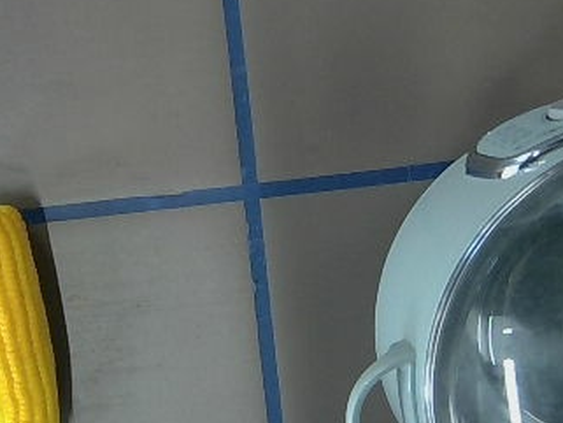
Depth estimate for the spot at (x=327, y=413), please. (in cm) 52.5 centimeters.
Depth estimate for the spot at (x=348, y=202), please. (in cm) 50.7 centimeters.
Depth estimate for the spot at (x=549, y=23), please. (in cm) 50.0 centimeters.
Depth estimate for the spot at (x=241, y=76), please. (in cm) 49.3 centimeters.
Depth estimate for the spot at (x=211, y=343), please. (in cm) 51.5 centimeters.
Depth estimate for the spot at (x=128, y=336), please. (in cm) 51.2 centimeters.
